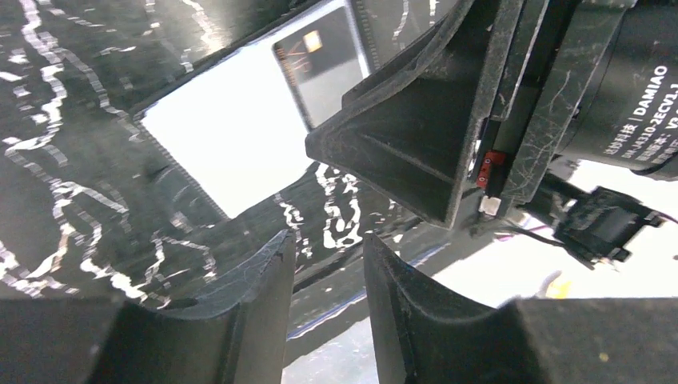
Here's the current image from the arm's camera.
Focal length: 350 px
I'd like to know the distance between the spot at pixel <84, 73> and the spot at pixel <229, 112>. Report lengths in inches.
About 2.9 inches.
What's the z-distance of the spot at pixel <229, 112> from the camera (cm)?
About 21.2 centimetres.
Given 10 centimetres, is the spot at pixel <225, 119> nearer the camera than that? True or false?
false
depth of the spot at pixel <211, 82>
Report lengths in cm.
19.8 centimetres from the camera.
